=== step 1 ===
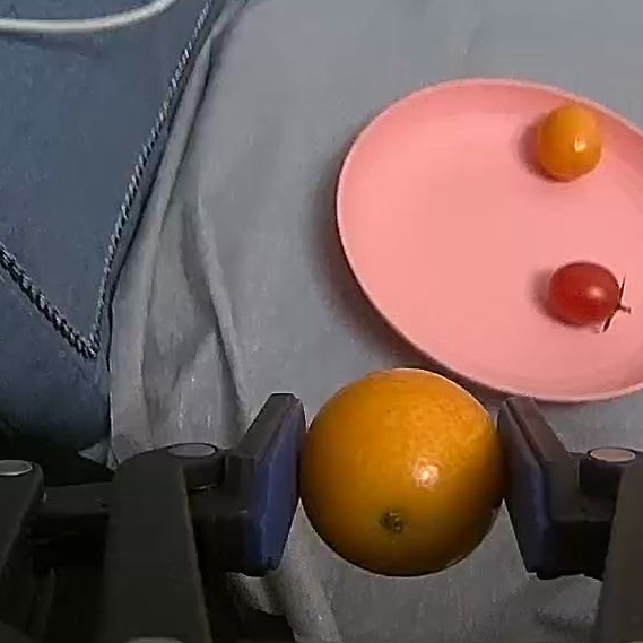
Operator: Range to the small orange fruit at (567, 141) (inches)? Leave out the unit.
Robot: 17
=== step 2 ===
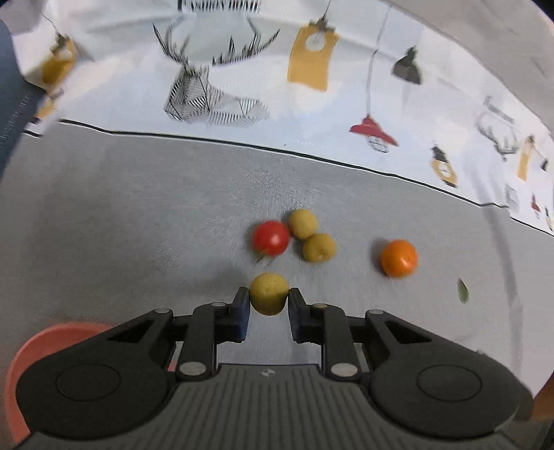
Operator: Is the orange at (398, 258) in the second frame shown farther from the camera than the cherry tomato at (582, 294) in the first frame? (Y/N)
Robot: N.
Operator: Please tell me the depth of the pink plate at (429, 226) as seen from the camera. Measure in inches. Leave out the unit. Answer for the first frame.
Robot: 16
